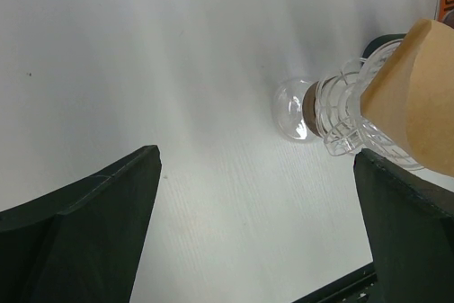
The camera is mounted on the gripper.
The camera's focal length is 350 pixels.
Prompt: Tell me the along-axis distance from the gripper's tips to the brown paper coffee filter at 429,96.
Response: Around 3.3 inches forward.

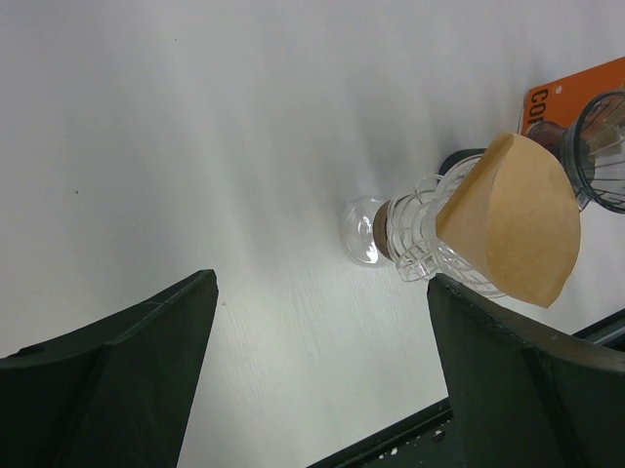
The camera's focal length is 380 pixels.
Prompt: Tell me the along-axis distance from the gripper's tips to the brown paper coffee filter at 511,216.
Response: Around 3.3 inches forward.

